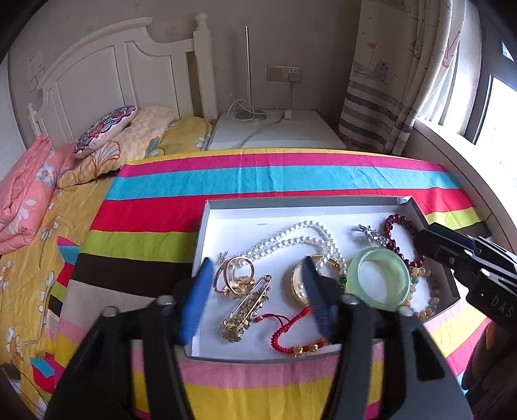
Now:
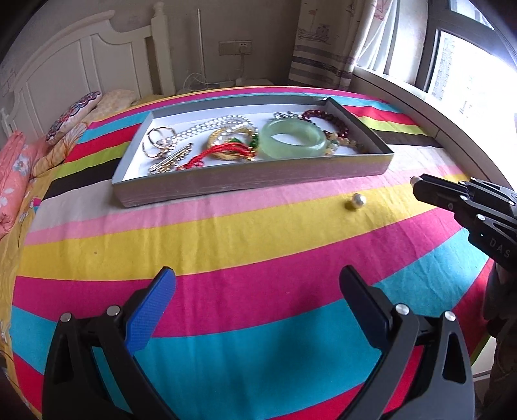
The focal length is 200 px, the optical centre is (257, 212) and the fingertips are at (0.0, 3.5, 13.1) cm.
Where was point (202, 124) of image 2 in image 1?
[277, 235]
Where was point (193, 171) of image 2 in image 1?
[285, 362]
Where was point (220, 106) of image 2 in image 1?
[295, 204]
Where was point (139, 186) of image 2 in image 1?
[220, 366]
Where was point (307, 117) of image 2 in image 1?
[389, 232]
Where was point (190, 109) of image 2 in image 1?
[258, 204]
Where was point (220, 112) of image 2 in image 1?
[295, 214]
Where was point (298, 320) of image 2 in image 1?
out of view
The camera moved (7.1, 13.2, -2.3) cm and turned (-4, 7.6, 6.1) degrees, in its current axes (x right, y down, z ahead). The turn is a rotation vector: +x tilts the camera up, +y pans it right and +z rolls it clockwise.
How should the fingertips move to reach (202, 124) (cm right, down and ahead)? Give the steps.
Same point in image 1: (277, 235)
Lens distortion: too large to triangulate
Depth ≈ 24.7 cm
Right of the camera ≈ -7.6 cm
Down from the camera ≈ -12.1 cm
Offset = (right, down, depth) - fingertips = (-7.6, -12.1, 24.7) - (0.0, 3.5, 13.1) = (-7.6, -15.6, 11.6) cm
Would closing now pinch that exact spot? no
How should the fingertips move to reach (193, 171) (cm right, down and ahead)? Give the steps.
Same point in image 1: (285, 362)
Lens distortion: too large to triangulate
Depth ≈ 14.9 cm
Right of the camera ≈ -5.1 cm
Down from the camera ≈ -3.3 cm
Offset = (right, down, depth) - fingertips = (-5.1, -3.3, 14.9) - (0.0, 3.5, 13.1) = (-5.1, -6.8, 1.8) cm
Would closing now pinch that exact spot? no
